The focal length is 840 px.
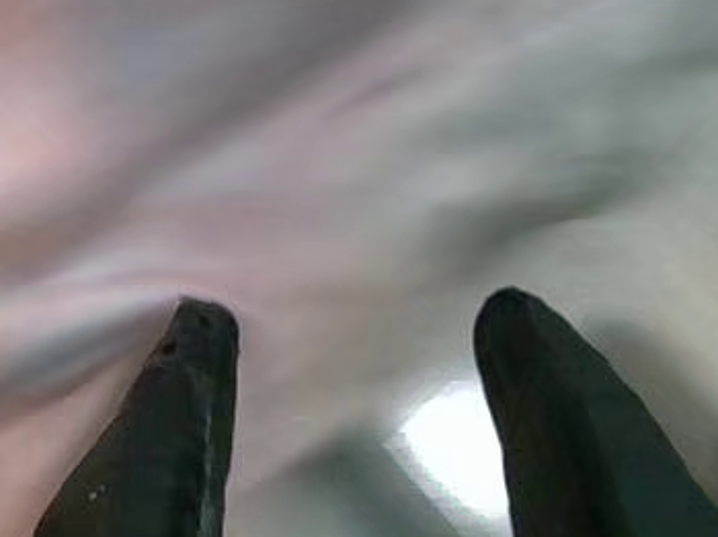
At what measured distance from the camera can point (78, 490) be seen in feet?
0.24

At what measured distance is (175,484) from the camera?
73 mm

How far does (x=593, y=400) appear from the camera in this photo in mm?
82

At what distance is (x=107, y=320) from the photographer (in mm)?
103

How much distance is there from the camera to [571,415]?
81mm

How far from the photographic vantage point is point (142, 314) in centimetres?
10.5
